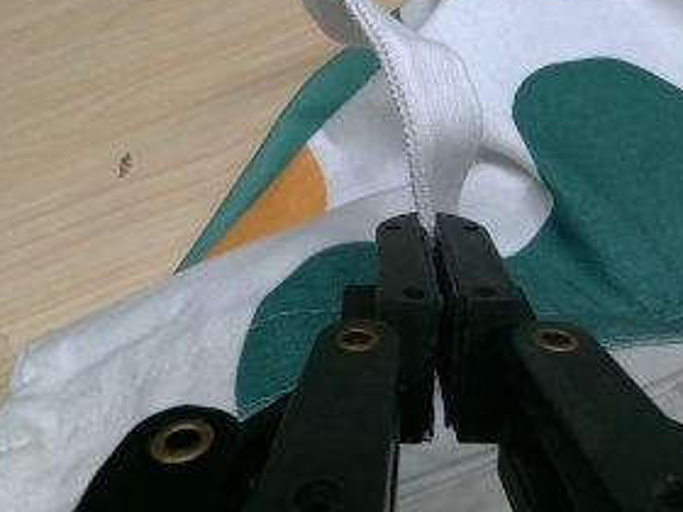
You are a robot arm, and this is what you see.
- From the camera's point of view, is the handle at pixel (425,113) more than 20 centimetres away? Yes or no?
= No.
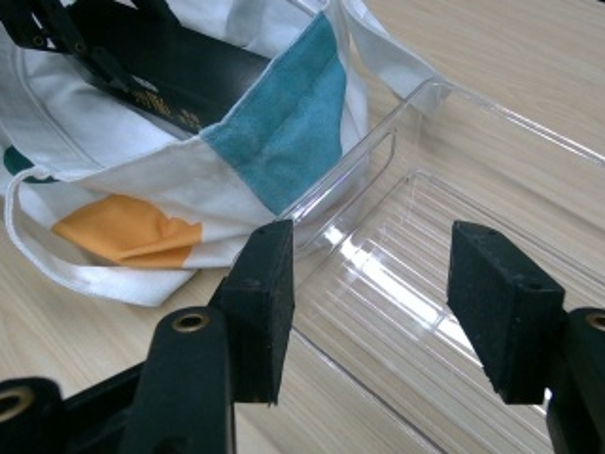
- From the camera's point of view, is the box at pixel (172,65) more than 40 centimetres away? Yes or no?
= No.
